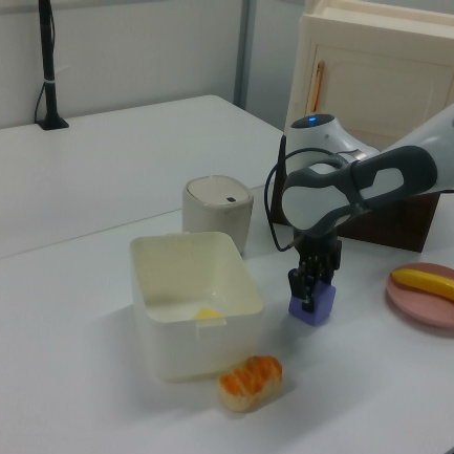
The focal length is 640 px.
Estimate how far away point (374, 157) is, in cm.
80.0
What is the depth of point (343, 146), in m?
0.945
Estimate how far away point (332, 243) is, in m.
1.078
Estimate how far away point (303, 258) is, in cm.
109.2
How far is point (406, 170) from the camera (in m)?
0.760
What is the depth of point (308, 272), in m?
1.100
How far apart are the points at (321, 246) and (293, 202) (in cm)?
19.4
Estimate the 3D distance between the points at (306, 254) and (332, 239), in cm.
5.0
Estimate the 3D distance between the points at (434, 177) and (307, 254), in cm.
35.8
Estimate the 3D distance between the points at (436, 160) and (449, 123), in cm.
4.5
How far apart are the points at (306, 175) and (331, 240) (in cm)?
21.7
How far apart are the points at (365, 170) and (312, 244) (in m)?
0.282
